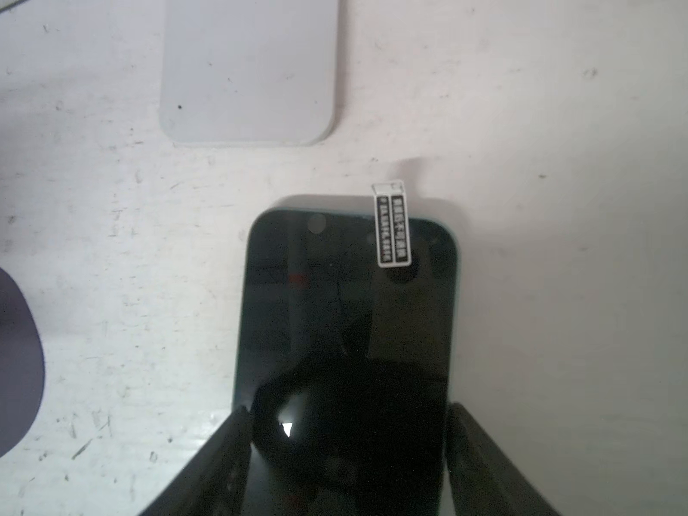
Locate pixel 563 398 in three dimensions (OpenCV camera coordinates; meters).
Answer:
(0.070, 0.042, 0.092)

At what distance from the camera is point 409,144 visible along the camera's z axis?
101mm

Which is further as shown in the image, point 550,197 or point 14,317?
point 14,317

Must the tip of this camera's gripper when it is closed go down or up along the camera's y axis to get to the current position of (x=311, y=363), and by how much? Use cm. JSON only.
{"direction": "up", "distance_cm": 1.8}

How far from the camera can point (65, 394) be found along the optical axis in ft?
0.393

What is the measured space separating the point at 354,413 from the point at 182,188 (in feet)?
0.329

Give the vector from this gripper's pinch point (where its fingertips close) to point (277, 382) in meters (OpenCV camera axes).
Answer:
(-0.024, -0.012, 0.001)

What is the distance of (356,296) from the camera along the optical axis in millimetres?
93

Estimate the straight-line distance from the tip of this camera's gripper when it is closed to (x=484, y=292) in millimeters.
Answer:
59

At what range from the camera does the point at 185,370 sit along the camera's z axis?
4.41 inches

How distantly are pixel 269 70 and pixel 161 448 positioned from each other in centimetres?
13.9

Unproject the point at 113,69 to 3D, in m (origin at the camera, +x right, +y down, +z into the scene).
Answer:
(-0.096, -0.073, 0.121)

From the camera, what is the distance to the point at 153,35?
0.392 feet

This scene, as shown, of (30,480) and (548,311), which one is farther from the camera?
(30,480)

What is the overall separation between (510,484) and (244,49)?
145 mm

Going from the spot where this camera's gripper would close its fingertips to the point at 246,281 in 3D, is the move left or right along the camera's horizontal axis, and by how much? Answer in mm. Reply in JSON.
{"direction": "left", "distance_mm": 36}

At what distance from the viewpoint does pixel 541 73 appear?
9.5 centimetres

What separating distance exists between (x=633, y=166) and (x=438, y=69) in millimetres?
69

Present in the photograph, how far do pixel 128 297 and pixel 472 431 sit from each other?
13.0cm

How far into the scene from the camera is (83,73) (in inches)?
4.86

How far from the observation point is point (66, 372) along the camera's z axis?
12.0 cm

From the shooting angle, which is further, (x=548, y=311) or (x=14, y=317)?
(x=14, y=317)

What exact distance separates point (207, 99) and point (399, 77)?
0.232ft

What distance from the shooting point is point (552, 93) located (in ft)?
0.310

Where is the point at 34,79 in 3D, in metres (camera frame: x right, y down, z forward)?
(-0.134, -0.072, 0.127)
